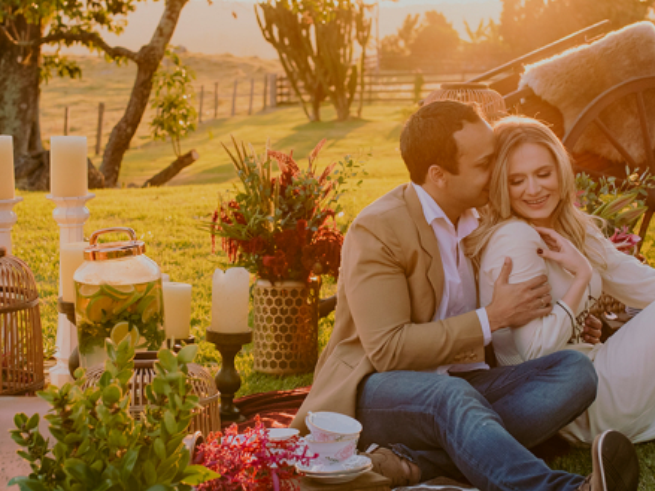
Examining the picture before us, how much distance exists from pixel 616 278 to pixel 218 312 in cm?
144

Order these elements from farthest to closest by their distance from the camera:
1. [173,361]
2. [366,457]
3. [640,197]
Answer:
1. [640,197]
2. [366,457]
3. [173,361]

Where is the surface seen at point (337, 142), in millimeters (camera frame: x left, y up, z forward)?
(-178, 1776, 18197)

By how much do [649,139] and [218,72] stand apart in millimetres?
36118

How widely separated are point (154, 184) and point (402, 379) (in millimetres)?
11125

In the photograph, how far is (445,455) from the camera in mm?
3405

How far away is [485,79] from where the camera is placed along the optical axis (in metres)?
9.59

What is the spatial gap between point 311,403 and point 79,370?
2.59ft

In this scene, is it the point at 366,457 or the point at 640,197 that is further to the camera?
the point at 640,197

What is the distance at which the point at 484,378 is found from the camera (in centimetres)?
349

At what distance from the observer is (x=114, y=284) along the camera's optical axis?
3.15 meters

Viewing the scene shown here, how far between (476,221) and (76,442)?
5.83 feet

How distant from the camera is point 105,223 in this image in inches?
338

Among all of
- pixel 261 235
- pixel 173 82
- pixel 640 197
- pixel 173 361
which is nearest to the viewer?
pixel 173 361

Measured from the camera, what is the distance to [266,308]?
481cm

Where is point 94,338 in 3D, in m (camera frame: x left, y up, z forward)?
(0.69, -0.28, 3.16)

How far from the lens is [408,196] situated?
11.2ft

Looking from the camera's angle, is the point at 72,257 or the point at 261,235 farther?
the point at 261,235

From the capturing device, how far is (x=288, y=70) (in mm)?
24566

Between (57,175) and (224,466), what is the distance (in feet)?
4.42

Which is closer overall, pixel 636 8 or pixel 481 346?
pixel 481 346

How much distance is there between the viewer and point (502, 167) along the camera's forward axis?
11.5 feet

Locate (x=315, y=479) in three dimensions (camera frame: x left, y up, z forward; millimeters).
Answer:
(32, -614, 2792)
